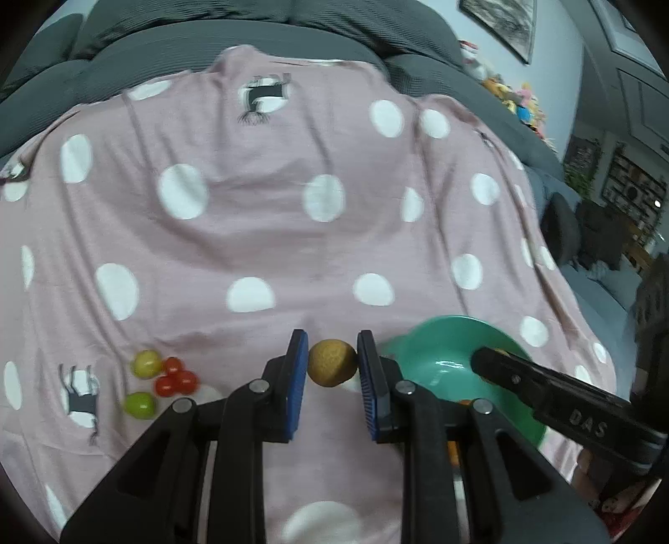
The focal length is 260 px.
Depth comparison between the point at x=212, y=393 and the bowl seen at x=422, y=347: which is farther?
the bowl seen at x=422, y=347
camera to the spotted pink blanket seen at x=251, y=209 distance pls
(in cm)
31.9 cm
Give me the direct distance from the bowl seen at x=422, y=347 to the point at x=376, y=476. (in cm)
16.3 cm
How far are the spotted pink blanket seen at x=251, y=209 and the point at x=363, y=64 from each other? (in cm)
33.3 cm
How far is the point at x=376, y=476 from where the picture was taken? (in cm)
18.4 cm
Estimate the camera's range to the point at x=363, y=64. (in cm)
34.6 cm
What's the spatial distance between the point at x=415, y=229 and the point at x=377, y=381? (in cm)
44.3 cm
